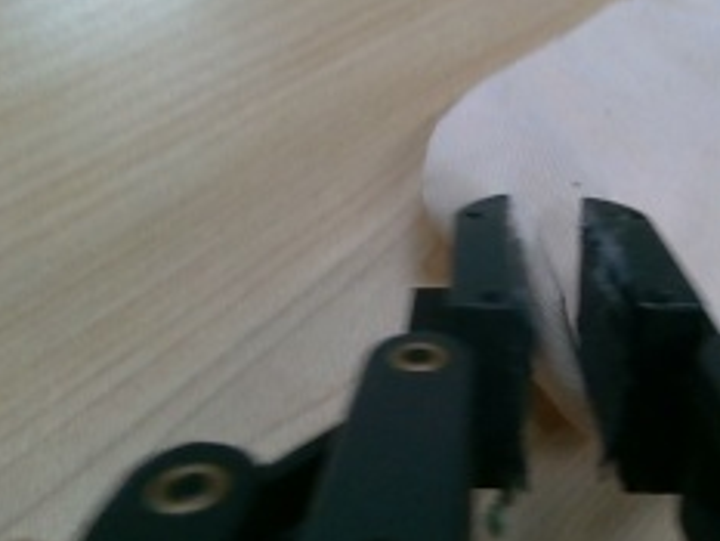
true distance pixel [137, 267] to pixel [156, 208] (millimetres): 13
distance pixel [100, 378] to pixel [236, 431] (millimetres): 24
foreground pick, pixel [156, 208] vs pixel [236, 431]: pixel [236, 431]
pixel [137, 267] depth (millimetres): 128
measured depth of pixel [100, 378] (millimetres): 119
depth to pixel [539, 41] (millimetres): 156
